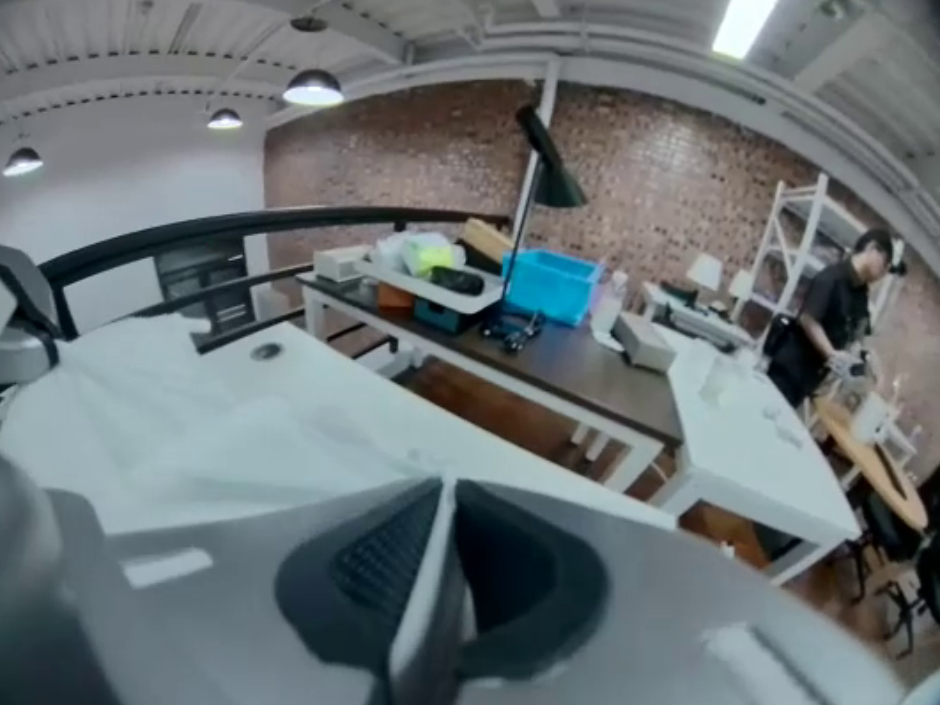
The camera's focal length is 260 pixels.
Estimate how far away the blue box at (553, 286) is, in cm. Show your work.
Actual size ≈ 26.2 cm
Edges: (511, 276), (594, 296)
Apparent size = √((594 - 511)² + (296 - 276)²) = 85 px
Depth = focal length · actual size / apparent size = 260 · 26.2 / 85 = 80.1 cm
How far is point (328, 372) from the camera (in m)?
0.434
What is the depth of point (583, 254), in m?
2.233
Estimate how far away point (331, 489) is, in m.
0.259
